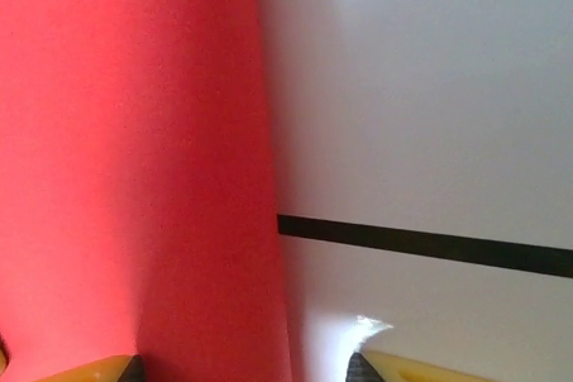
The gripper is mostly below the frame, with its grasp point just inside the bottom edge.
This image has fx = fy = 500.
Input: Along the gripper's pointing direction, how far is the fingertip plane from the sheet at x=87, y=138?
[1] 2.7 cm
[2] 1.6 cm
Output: [2] 1.6 cm
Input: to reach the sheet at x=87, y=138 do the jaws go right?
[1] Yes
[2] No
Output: [2] No
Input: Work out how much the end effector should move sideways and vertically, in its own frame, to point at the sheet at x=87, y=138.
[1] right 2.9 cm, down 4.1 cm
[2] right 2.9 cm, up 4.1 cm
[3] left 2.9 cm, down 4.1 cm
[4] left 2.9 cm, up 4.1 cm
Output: [4] left 2.9 cm, up 4.1 cm
